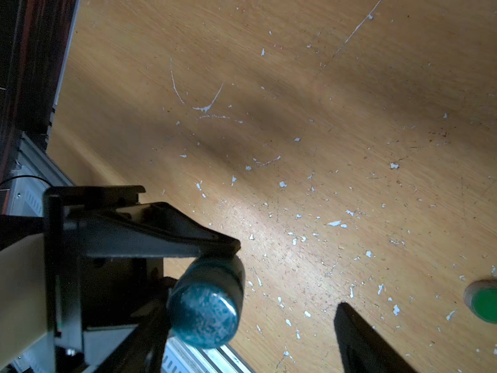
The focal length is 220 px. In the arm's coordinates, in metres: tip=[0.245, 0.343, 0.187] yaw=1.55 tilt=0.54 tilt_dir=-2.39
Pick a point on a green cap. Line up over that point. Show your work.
Green cap: pixel (495, 308)
Spot straight below the gripper: (247, 316)
Error right in the picture ≈ 0.168 m
Error up in the picture ≈ -0.052 m (measured parallel to the ground, though from here the point appears above the landing spot)
Picture right, in the arm's axes = (cos(yaw), sin(yaw)) = (cos(1.55), sin(1.55)) = (0.021, 1.000)
Picture up, in the arm's axes = (-sin(yaw), cos(yaw)) = (-1.000, 0.021)
Move = error right × picture right + error up × picture up = 0.168 × (0.021, 1.000) + (-0.052) × (-1.000, 0.021) = (0.056, 0.167) m
Target = tip + move = (0.245, 0.343) + (0.056, 0.167) = (0.301, 0.510) m
Distance to move = √(0.056² + 0.167²) = 0.176 m
Lined up already (within 0.02 m)? 0.176 ≥ 0.02, so no
